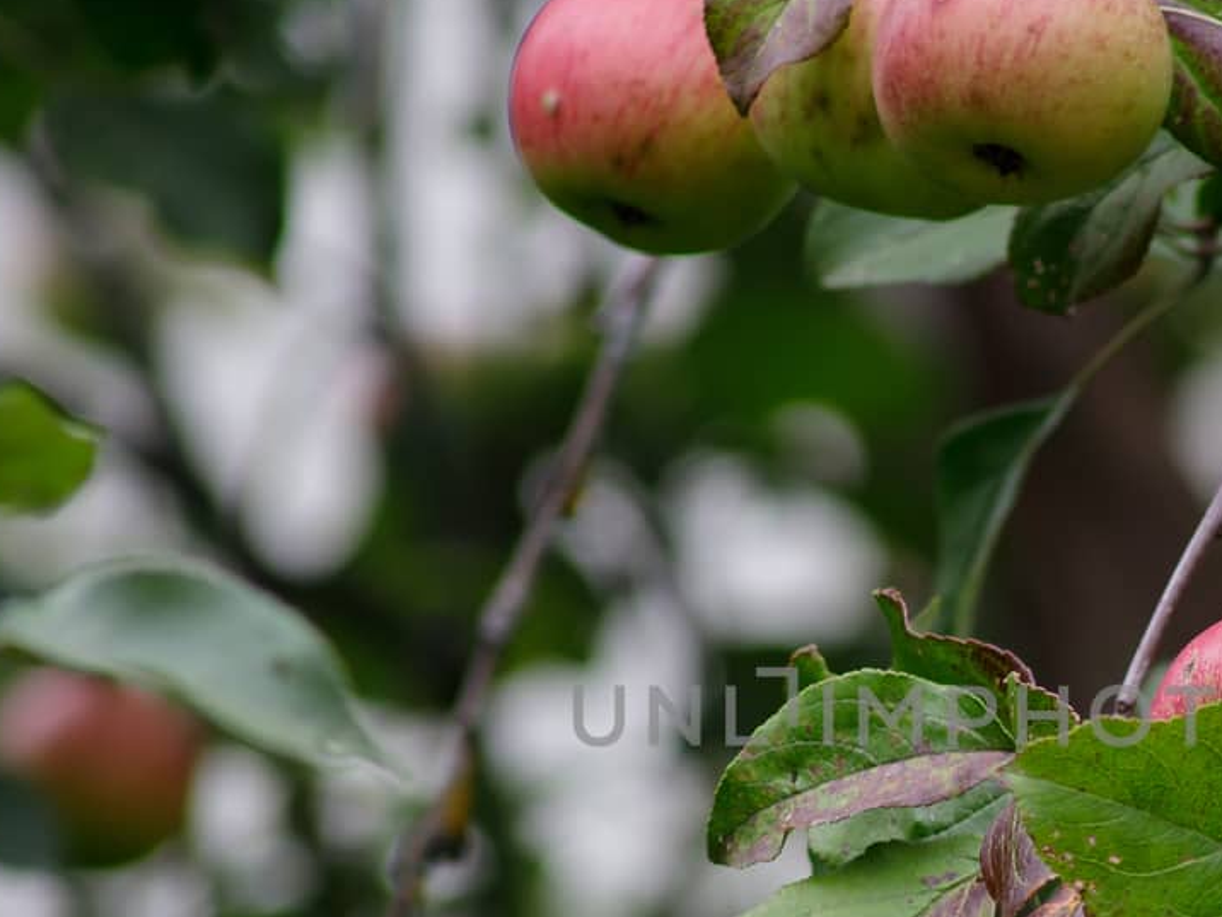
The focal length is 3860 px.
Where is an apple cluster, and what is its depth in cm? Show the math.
Location: (859, 106)
Edges: (516, 128), (1164, 52)
Apparent size = √((1164 - 516)² + (128 - 52)²) = 652 px
Physical size ≈ 13.3 cm
Depth = focal length × physical size / apparent size = 3860 × 13.3 / 652 = 78.7 cm
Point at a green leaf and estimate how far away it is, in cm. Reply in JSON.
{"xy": [1219, 844], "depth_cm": 67.8}
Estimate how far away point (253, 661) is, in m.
1.006
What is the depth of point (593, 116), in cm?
84.9
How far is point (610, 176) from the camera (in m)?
0.854
